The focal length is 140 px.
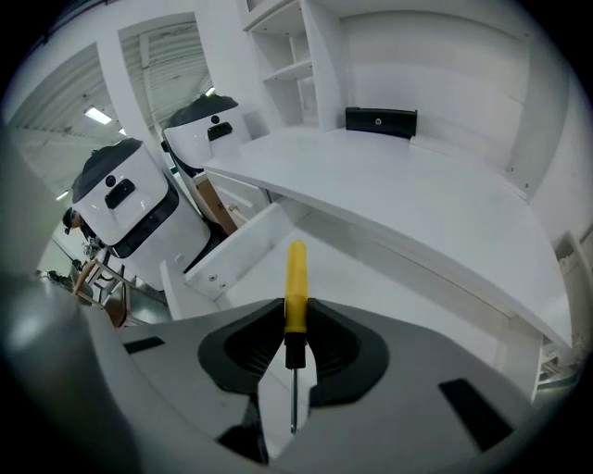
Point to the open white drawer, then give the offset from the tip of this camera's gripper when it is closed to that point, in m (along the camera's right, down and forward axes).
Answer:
(389,301), offset (0.148, 0.050, 0.074)

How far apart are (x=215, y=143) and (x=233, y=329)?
0.966 meters

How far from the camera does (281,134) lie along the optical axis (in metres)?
0.493

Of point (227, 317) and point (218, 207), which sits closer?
point (227, 317)

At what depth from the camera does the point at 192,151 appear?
2.045 ft

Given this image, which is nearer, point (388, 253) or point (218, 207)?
point (388, 253)

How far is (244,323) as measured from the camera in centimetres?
6.1

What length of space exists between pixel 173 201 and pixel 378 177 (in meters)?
0.947

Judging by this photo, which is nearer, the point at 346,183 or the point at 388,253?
the point at 346,183

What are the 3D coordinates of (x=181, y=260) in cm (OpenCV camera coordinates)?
(-71.7, 16.2, 70.6)

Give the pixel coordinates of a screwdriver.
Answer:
[295,292]

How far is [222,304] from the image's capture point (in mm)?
210

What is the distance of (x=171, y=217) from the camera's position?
0.624 m

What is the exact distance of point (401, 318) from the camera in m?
0.159

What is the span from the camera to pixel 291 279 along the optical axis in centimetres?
12.3

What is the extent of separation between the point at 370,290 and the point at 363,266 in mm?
43

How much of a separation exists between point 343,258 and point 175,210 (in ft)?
2.944

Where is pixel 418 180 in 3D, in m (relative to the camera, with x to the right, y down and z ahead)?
(0.184, -0.083, 0.166)

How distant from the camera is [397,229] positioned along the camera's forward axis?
0.115 metres
